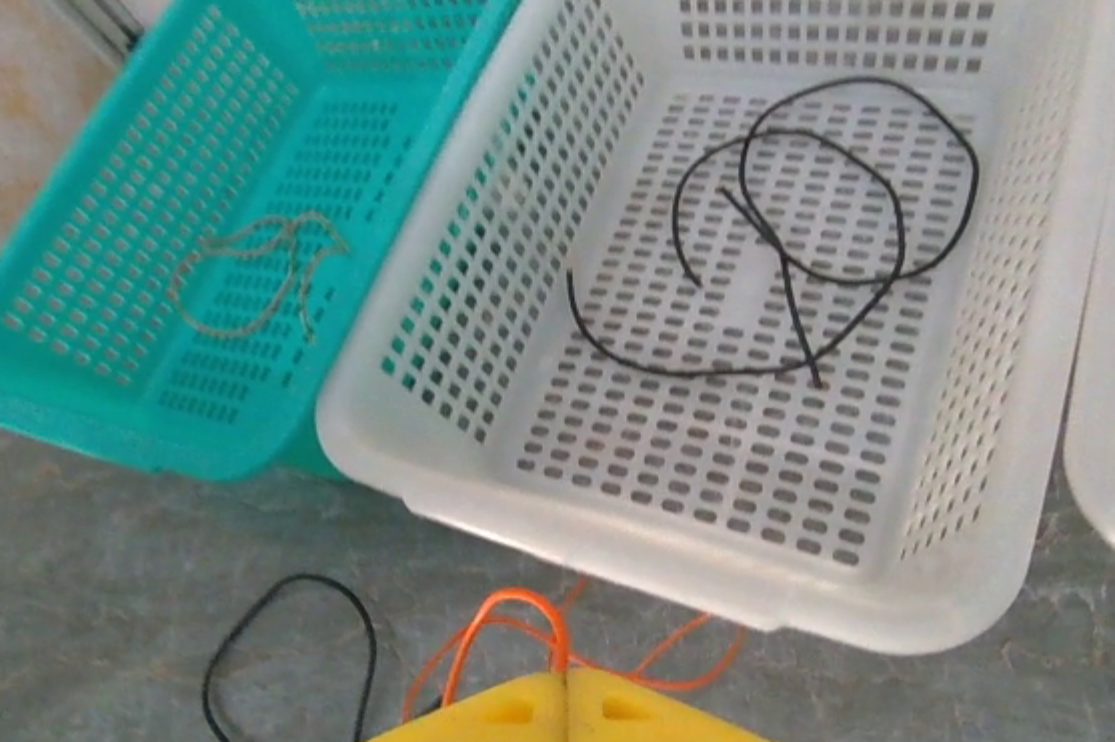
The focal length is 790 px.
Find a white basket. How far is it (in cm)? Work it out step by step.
Location: (857, 511)
Opposite edges: (429, 181), (1079, 308)
Size in the image = sqrt((1079 - 429)^2 + (308 - 181)^2) = 662 px
Real size ≈ 26.2 cm
Depth = focal length * real size / size in the image = 790 * 26.2 / 662 = 31.3 cm
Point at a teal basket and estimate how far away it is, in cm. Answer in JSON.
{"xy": [303, 81], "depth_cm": 56.9}
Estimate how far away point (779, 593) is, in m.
0.239
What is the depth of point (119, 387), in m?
0.488
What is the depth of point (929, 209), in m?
0.390
